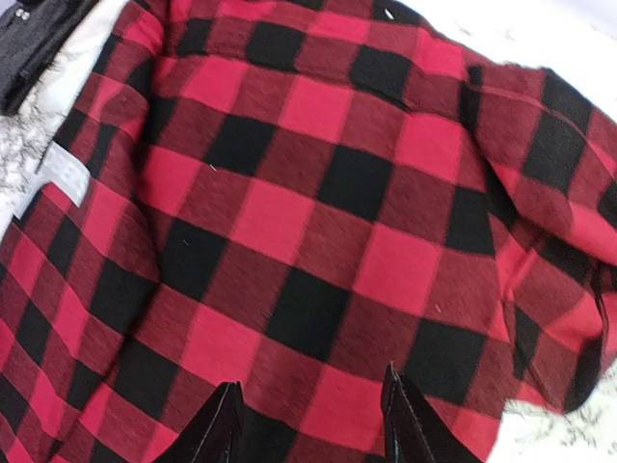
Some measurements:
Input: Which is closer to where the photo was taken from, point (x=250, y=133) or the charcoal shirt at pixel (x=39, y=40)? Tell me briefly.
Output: Should be point (x=250, y=133).
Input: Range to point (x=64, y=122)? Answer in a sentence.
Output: That's 22.9 cm.
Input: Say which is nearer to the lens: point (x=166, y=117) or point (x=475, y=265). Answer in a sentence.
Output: It looks like point (x=475, y=265) is nearer.
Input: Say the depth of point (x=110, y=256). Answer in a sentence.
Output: It's 17.1 cm away.
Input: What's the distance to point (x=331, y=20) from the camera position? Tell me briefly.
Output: 21.6 cm from the camera.
